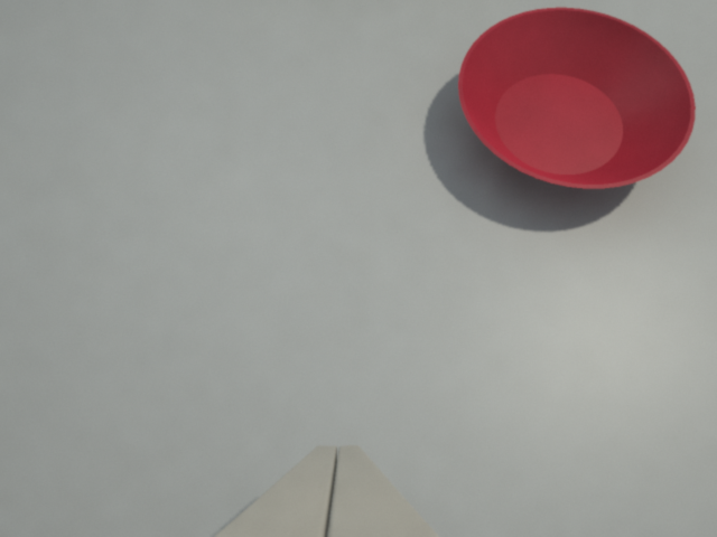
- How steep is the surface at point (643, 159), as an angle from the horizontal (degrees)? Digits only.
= 48
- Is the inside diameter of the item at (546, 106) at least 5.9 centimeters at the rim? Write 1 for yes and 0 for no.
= 1
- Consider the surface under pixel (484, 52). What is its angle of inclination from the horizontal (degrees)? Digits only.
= 51
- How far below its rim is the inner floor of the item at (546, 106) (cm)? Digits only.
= 2.2
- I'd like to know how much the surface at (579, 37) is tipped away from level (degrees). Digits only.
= 48
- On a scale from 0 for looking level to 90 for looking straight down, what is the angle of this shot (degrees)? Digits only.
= 67
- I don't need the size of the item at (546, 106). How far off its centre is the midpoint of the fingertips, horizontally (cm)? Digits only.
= 18.4
